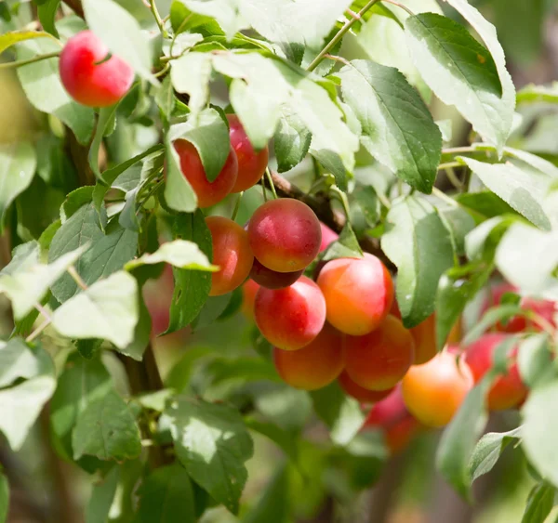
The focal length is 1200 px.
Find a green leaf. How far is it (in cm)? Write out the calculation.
Location: (461, 74)
Opposite edges: (416, 16), (508, 135)
Apparent size = √((508 - 416)² + (135 - 16)²) = 150 px
True size ≈ 6.2 cm
Distance from the camera = focal length · true size / apparent size = 1200 · 6.2 / 150 = 49.6 cm
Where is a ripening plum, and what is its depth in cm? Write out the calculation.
Location: (229, 254)
Opposite edges: (227, 218), (230, 291)
Apparent size = √((230 - 227)² + (291 - 218)²) = 73 px
True size ≈ 3.0 cm
Distance from the camera = focal length · true size / apparent size = 1200 · 3.0 / 73 = 49.3 cm
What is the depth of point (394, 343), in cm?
55.0
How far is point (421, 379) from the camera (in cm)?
63.2
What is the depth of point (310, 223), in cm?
50.1
